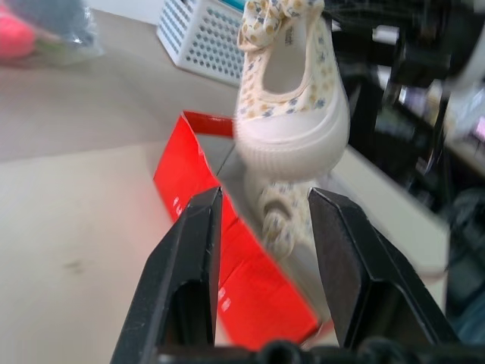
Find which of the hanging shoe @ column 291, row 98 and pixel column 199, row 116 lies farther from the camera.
Pixel column 199, row 116 is further.
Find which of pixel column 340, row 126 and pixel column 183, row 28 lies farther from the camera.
Pixel column 183, row 28 is further.
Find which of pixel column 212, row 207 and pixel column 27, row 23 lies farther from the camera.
Pixel column 27, row 23 is further.
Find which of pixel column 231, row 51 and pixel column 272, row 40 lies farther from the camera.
Pixel column 231, row 51 is further.
